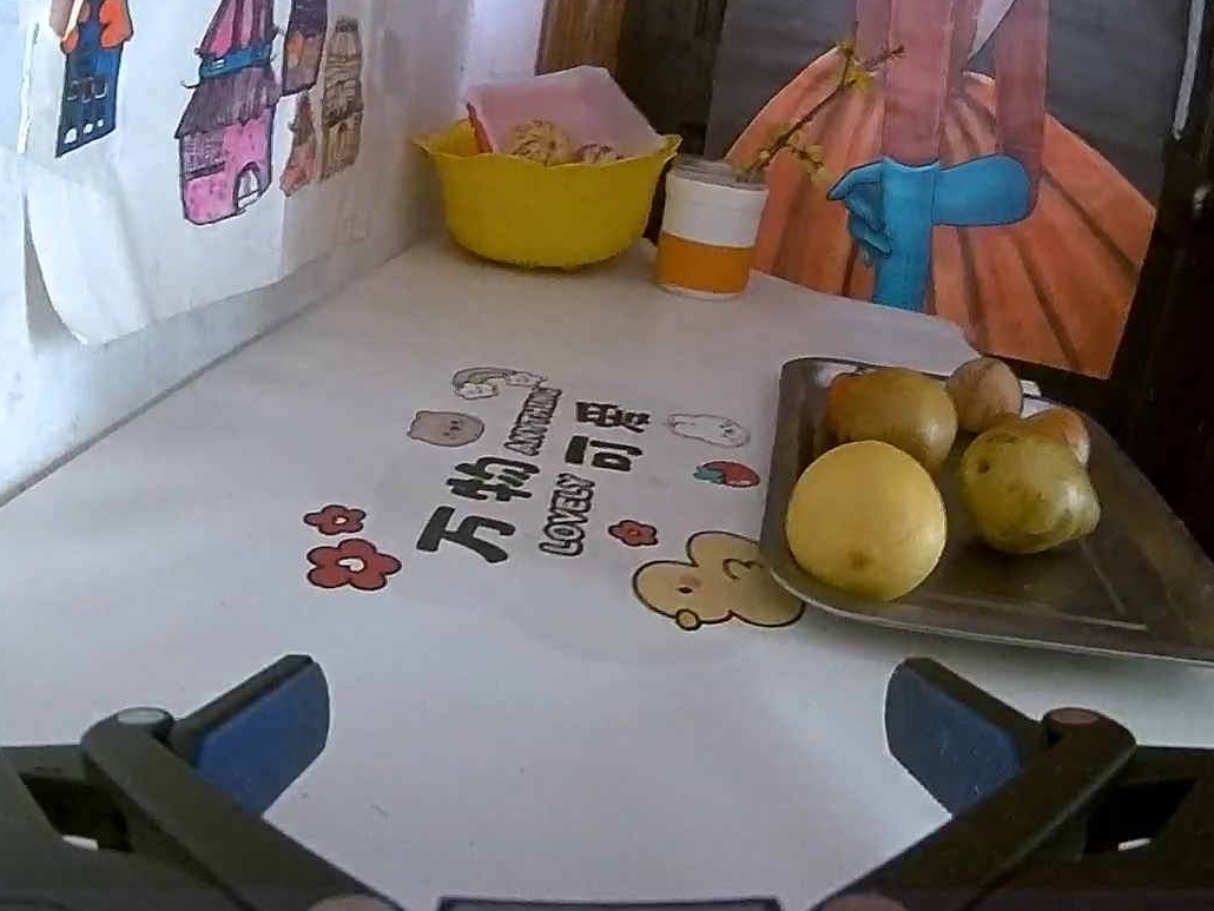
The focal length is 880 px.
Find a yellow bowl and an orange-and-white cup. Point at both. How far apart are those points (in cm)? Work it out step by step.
Yellow bowl: pixel (512, 211), depth: about 63.4 cm
Orange-and-white cup: pixel (714, 206), depth: about 65.3 cm
Gap in the image plane: about 15.4 cm
Depth gap = 65.3 - 63.4 = 1.9 cm
Total distance = sqrt(gap in the image plane^2 + depth gap^2) = sqrt(15.4^2 + 1.9^2) = 15.5 cm
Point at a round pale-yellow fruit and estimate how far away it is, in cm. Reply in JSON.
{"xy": [865, 526], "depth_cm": 27.6}
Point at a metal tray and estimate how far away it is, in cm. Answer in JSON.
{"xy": [1133, 589], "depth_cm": 32.4}
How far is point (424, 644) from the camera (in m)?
0.243
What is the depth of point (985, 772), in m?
0.098
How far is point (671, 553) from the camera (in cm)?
31.3
